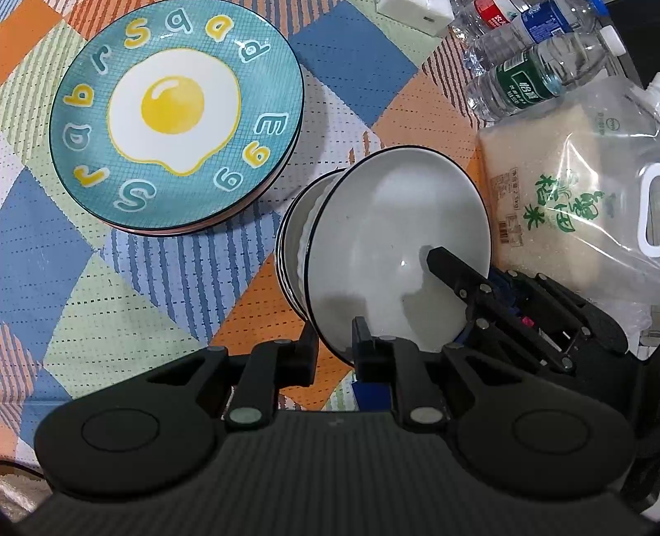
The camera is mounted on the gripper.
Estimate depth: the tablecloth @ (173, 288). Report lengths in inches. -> around 8.7 in
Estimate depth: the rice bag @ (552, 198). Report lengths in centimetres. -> around 23.7 cm
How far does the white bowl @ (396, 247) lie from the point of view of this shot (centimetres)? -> around 19.1 cm
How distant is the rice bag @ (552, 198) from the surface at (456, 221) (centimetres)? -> around 14.5 cm
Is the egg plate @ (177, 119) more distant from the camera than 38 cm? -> no
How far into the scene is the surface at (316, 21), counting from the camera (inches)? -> around 10.4 in
